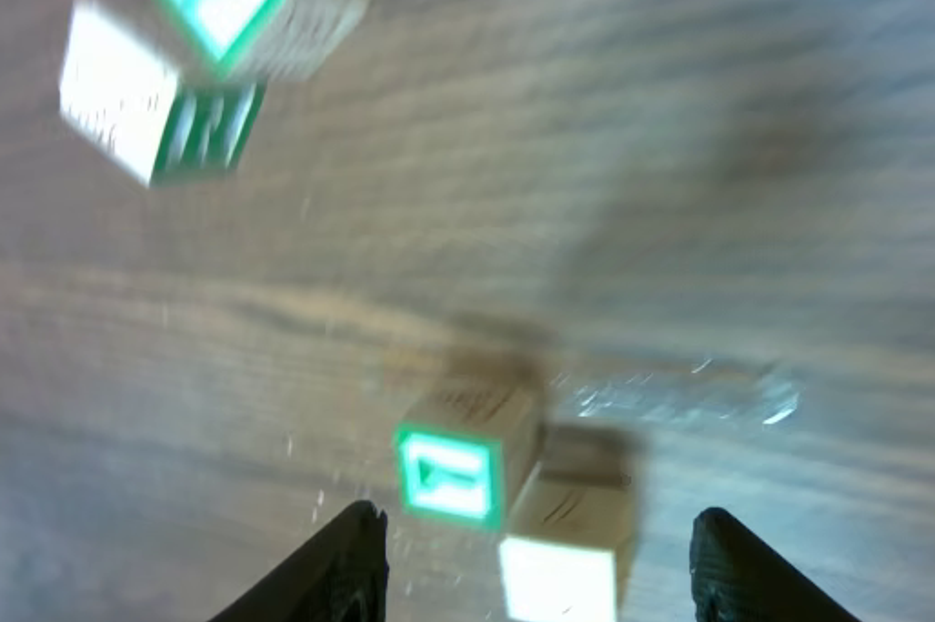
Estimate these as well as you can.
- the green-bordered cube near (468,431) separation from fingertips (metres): 0.059
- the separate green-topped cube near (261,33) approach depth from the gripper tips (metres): 0.070
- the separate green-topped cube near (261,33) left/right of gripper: left
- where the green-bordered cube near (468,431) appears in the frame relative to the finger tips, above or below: above
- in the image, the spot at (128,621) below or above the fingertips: below
